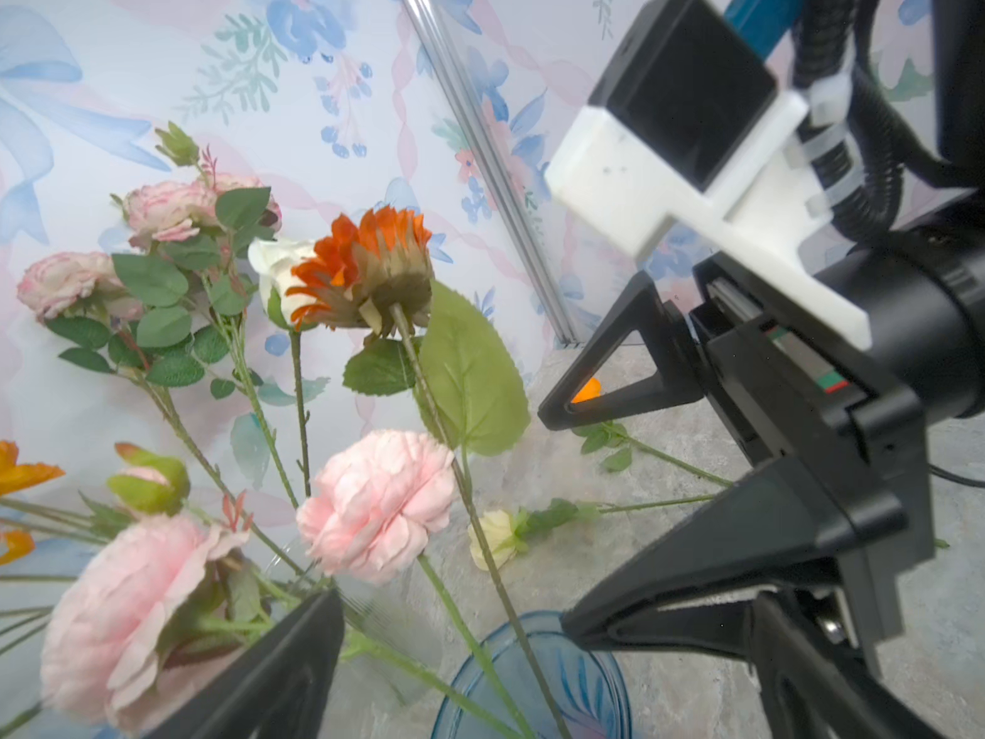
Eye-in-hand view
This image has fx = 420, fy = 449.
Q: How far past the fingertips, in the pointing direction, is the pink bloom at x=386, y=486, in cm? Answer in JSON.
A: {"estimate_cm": 9.1}
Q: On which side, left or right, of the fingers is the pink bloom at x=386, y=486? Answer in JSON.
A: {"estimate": "left"}
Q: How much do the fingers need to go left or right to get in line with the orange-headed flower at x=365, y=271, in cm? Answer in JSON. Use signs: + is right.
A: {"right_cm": -9.1}
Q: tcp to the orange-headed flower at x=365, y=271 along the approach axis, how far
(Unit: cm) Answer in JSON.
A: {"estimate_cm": 16.2}
